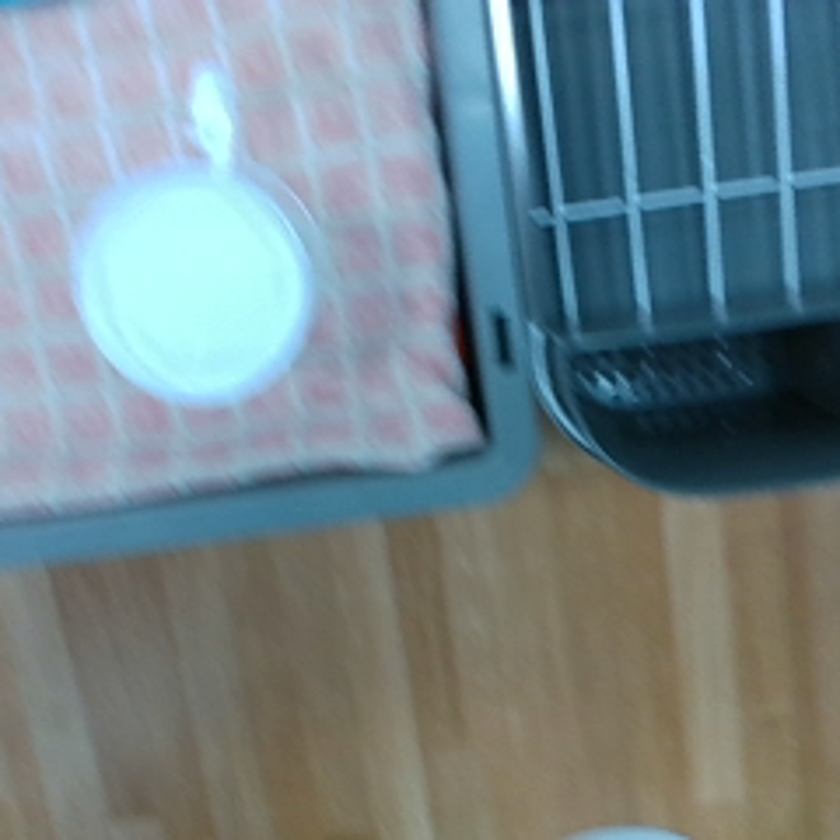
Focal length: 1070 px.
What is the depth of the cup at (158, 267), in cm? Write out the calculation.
Real size ≈ 6.5 cm
Opposite edges: (79, 307), (280, 207)
Apparent size = √((280 - 79)² + (307 - 207)²) = 225 px
Depth = focal length × real size / apparent size = 1070 × 6.5 / 225 = 30.9 cm
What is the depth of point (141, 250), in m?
0.313
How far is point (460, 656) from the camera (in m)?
0.529
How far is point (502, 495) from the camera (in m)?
0.385
